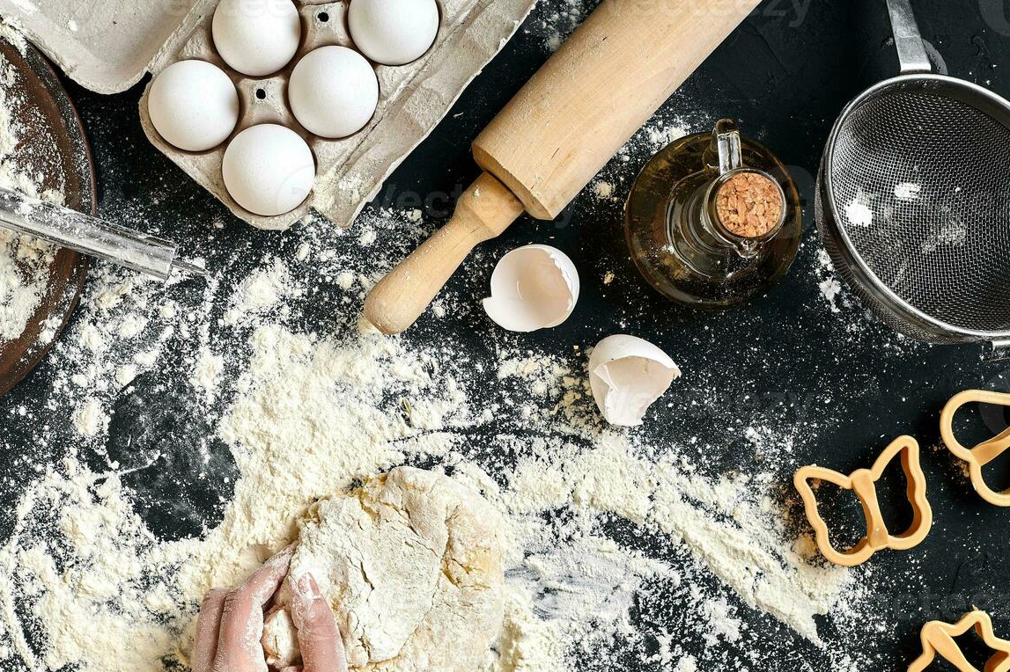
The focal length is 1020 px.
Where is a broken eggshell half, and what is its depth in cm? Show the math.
Pixel: (533, 289)
Edge pixels: (487, 314), (575, 265)
Span in the image = √((575 - 487)² + (314 - 265)²) = 101 px
Real span ≈ 4.9 cm
Distance from the camera = focal length × real span / span in the image = 1020 × 4.9 / 101 = 49.5 cm
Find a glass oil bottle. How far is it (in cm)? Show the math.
Pixel: (713, 219)
Edge pixels: (662, 294), (764, 146)
Span in the image = √((764 - 662)² + (294 - 146)²) = 180 px
Real span ≈ 8.5 cm
Distance from the camera = focal length × real span / span in the image = 1020 × 8.5 / 180 = 48.2 cm
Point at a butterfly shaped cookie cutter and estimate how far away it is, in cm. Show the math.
Pixel: (870, 504)
Edge pixels: (811, 526), (925, 482)
Span in the image = √((925 - 811)² + (526 - 482)²) = 122 px
Real span ≈ 5.9 cm
Distance from the camera = focal length × real span / span in the image = 1020 × 5.9 / 122 = 49.3 cm
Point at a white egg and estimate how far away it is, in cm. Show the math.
Pixel: (269, 170)
Edge pixels: (225, 150), (311, 187)
Span in the image = √((311 - 225)² + (187 - 150)²) = 94 px
Real span ≈ 4.2 cm
Distance from the camera = focal length × real span / span in the image = 1020 × 4.2 / 94 = 45.6 cm
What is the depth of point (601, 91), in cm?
44.9
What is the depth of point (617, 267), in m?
0.504
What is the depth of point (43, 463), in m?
0.501
